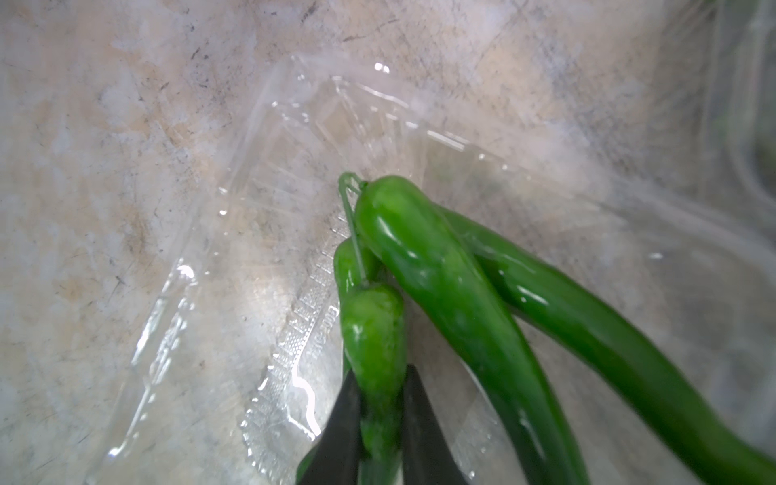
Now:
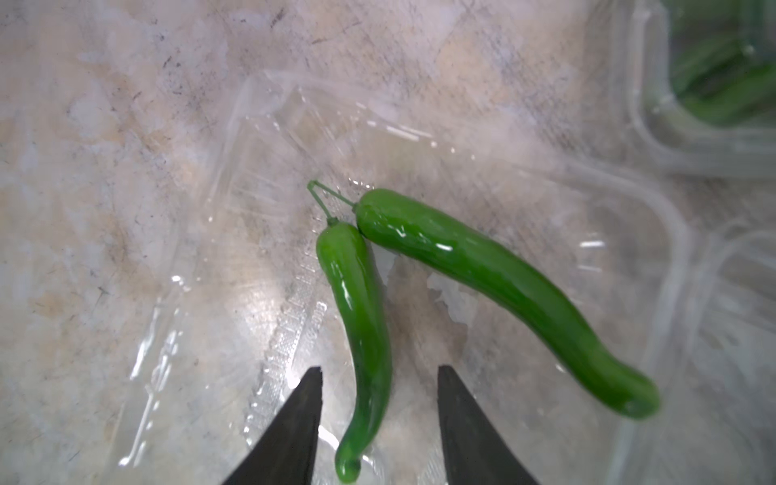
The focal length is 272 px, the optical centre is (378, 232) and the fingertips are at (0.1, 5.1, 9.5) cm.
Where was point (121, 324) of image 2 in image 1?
[134, 316]
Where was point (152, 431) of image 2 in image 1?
[146, 423]
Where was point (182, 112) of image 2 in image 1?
[206, 106]
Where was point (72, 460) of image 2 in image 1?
[81, 442]
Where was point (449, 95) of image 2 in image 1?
[490, 106]
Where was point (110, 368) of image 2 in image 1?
[121, 358]
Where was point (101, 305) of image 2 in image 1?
[117, 295]
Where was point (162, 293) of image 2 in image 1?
[167, 285]
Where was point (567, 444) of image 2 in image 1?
out of view
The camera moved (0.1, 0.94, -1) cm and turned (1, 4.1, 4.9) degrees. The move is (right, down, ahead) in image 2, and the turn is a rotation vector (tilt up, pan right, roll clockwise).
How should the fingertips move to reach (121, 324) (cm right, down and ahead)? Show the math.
Match in image 1: (134, 316)
Lens distortion: small
Without the rotation = (134, 316) rotated by (-1, -4.1, -4.9) degrees = (104, 350)
Shift in y = 350 - 324 = 26 px
Pixels from centre = 350 - 232 = 118 px
Depth = (focal length * move down - pixels from centre * move ahead) / shift = (272 * 0.94 - 118 * (-1)) / 26 = (255.68 - (-118)) / 26 = 373.68 / 26 = 14.4 cm
Right of the camera ≈ -13.6 cm
Down from the camera ≈ 4.6 cm
Offset = (right, down, depth) - fingertips = (-13.6, 4.6, 14.4) - (0.1, 5.1, 9.5) = (-13.7, -0.5, 4.9) cm
Between the fingers? no
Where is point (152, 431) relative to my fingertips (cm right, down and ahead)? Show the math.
Match in image 1: (146, 423)
Lens distortion: small
Without the rotation = (146, 423) rotated by (-1, -4.1, -4.9) degrees = (126, 465)
Shift in y = 465 - 431 = 34 px
Pixels from centre = 465 - 232 = 233 px
Depth = (focal length * move down - pixels from centre * move ahead) / shift = (272 * 0.94 - 233 * (-1)) / 34 = (255.68 - (-233)) / 34 = 488.68 / 34 = 14.4 cm
Right of the camera ≈ -12.0 cm
Down from the camera ≈ 9.9 cm
Offset = (right, down, depth) - fingertips = (-12.0, 9.9, 14.4) - (0.1, 5.1, 9.5) = (-12.1, 4.8, 4.9) cm
Between the fingers? no
